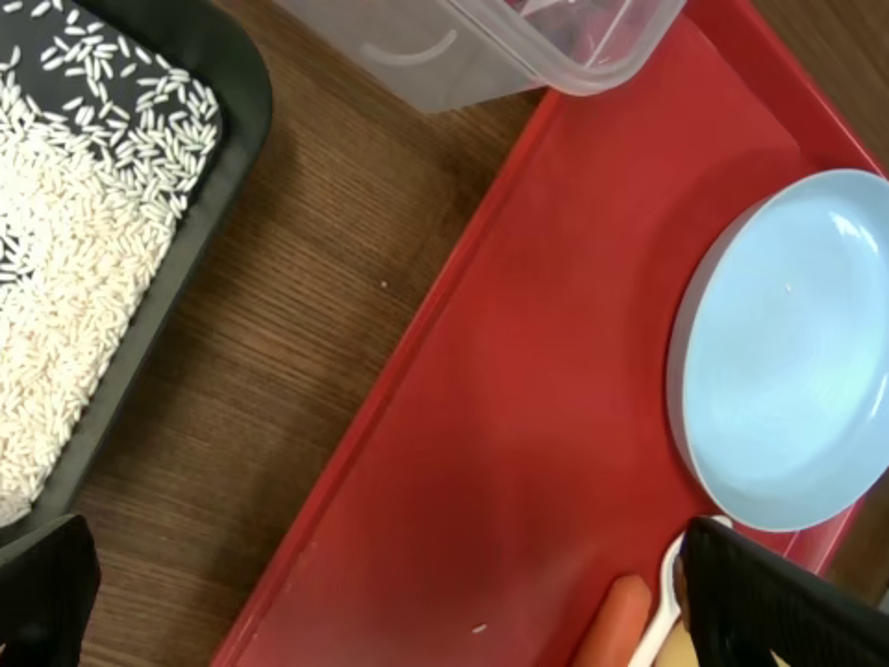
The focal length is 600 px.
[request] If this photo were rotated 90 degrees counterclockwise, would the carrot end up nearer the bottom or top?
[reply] Top.
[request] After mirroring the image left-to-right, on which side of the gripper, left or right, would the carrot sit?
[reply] Left.
